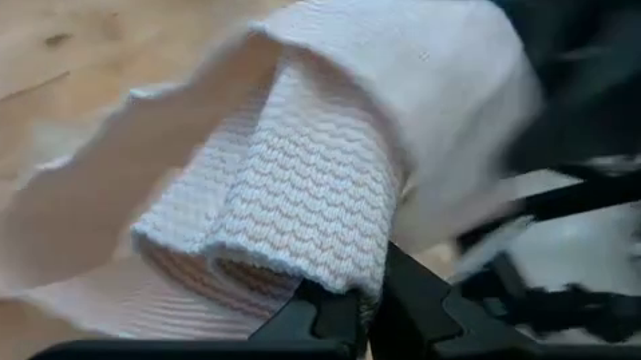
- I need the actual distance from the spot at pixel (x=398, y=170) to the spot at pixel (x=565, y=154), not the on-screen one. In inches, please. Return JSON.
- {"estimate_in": 3.6}
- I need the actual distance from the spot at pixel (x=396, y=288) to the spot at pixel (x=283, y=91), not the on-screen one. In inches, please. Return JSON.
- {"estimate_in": 1.9}
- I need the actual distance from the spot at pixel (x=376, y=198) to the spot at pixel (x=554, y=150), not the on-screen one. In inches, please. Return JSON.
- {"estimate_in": 3.7}
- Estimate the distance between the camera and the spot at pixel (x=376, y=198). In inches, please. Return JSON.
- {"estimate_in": 3.4}
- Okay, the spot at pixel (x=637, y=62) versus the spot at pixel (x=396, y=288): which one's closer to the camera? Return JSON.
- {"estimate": "spot at pixel (x=396, y=288)"}
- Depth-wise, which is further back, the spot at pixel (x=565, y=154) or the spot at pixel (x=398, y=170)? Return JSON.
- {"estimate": "spot at pixel (x=565, y=154)"}
